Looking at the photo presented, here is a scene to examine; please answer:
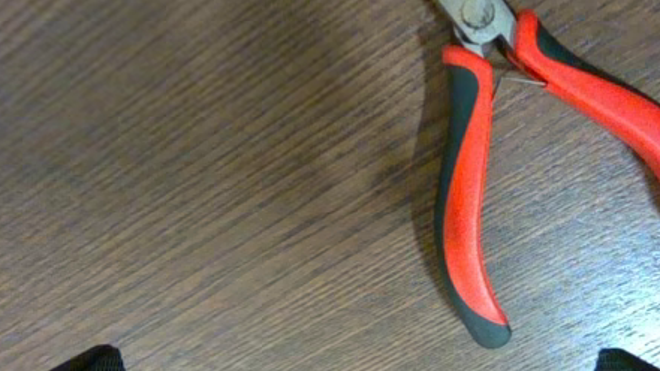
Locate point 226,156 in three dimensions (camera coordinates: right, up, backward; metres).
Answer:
(-0.030, 0.008, -0.144)

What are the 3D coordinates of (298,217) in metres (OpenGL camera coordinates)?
(-0.009, -0.010, -0.145)

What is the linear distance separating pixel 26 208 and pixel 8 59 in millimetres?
45

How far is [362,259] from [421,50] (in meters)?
0.062

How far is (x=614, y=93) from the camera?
11.7 cm

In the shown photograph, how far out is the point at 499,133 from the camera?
134mm

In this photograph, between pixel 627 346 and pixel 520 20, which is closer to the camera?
pixel 520 20

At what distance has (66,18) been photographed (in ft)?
0.467

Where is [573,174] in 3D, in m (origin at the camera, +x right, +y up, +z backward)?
(0.069, 0.003, -0.133)

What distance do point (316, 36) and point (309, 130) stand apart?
0.026m

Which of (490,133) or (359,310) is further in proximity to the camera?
(359,310)

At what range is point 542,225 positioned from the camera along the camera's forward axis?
0.137 m

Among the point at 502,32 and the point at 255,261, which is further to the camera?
the point at 255,261

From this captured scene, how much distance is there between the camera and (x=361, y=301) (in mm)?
148

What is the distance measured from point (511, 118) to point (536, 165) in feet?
0.050

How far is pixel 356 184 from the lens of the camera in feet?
0.462

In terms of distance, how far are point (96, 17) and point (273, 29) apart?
0.168ft

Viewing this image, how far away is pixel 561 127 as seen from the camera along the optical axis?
13.1 cm

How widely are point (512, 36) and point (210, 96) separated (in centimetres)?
8.4

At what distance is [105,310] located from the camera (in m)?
0.159

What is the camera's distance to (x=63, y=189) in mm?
152
